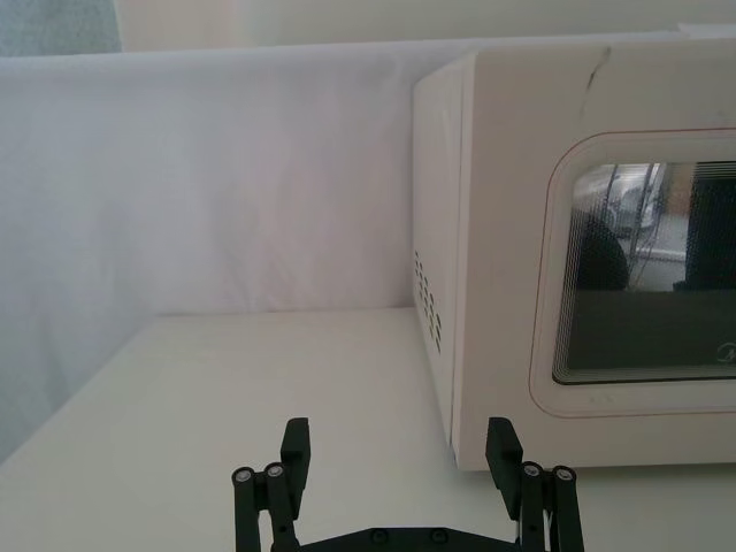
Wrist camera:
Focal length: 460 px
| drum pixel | Drum not visible. |
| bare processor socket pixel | No bare processor socket in view. |
| the white cloth backdrop seen at (207, 184) → the spot at pixel (197, 304) length | 6in. |
| the spot at pixel (160, 230) z-depth | 21in. |
| camera range to the spot at pixel (154, 258) | 21in. |
